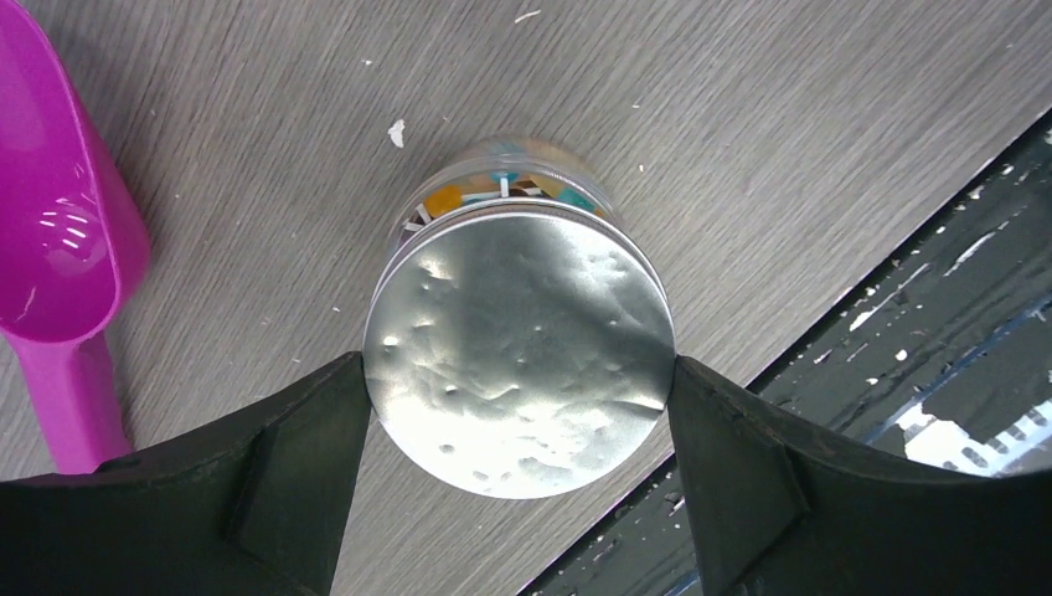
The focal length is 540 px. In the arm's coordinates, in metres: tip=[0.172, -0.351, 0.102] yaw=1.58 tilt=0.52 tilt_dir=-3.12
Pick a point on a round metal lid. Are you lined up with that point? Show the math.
Round metal lid: pixel (520, 350)
Going straight down, the gripper lands at: (516, 365)
Error right in the image ≈ 0.001 m
Error up in the image ≈ 0.009 m
Image right, in the arm's axes = (cos(yaw), sin(yaw)) = (cos(1.58), sin(1.58)) = (-0.009, 1.000)
Image up, in the arm's axes = (-sin(yaw), cos(yaw)) = (-1.000, -0.009)
Move = error right × image right + error up × image up = 0.001 × (-0.009, 1.000) + 0.009 × (-1.000, -0.009) = (-0.009, 0.001) m
Target = tip + move = (0.172, -0.351) + (-0.009, 0.001) = (0.163, -0.350) m
Length of the move = √((-0.009)² + 0.001²) = 0.009 m
Lined up (within 0.02 m)? 0.009 < 0.02, so yes
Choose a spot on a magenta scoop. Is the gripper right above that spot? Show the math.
Magenta scoop: pixel (75, 242)
Going straight down, the gripper lands at: (516, 365)
Error right in the image ≈ -0.177 m
Error up in the image ≈ 0.018 m
Image right, in the arm's axes = (cos(yaw), sin(yaw)) = (cos(1.58), sin(1.58)) = (-0.009, 1.000)
Image up, in the arm's axes = (-sin(yaw), cos(yaw)) = (-1.000, -0.009)
Move = error right × image right + error up × image up = -0.177 × (-0.009, 1.000) + 0.018 × (-1.000, -0.009) = (-0.016, -0.177) m
Target = tip + move = (0.172, -0.351) + (-0.016, -0.177) = (0.156, -0.528) m
Length of the move = √((-0.016)² + (-0.177)²) = 0.178 m
Lined up (within 0.02 m)? 0.178 ≥ 0.02, so no
